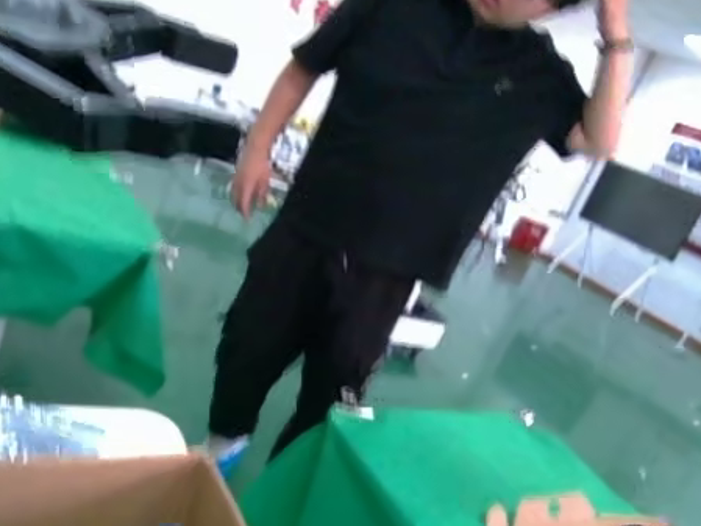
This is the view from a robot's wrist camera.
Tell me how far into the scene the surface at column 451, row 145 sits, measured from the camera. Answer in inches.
approximately 47.5 inches
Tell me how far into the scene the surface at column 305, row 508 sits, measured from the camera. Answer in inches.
approximately 41.5 inches
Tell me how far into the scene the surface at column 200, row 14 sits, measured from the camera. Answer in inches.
approximately 229.5 inches
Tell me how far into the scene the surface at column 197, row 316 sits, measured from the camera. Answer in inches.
approximately 114.5 inches
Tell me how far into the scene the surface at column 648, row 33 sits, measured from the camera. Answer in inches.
approximately 298.3 inches
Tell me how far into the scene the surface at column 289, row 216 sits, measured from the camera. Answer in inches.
approximately 54.2 inches
